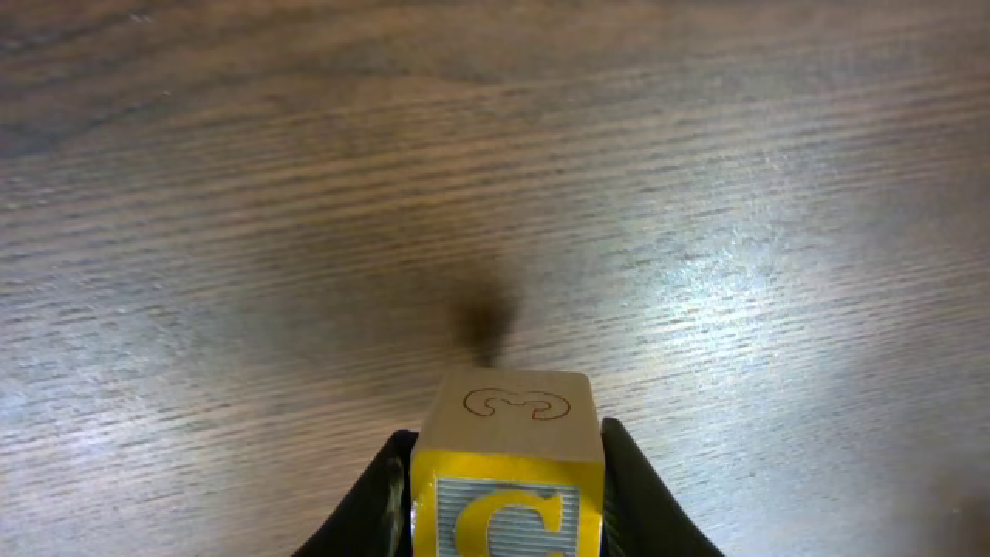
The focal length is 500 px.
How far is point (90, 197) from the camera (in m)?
0.083
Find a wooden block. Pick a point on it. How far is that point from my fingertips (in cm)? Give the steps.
Where the fingertips would meet: at (490, 458), depth ≈ 9.5 cm
Wooden block: at (506, 474), depth ≈ 7.1 cm
Forward = object depth − fingertip depth = 7.1 − 9.5 = -2.4 cm
Right of the fingertips ≈ 0.2 cm
Down from the fingertips ≈ -0.6 cm
Distance = √(forward² + right² + down²) = √((-2.4)² + 0.2² + (-0.6)²) = 2.5 cm
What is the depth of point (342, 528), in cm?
6.2
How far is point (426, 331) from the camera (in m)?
0.108
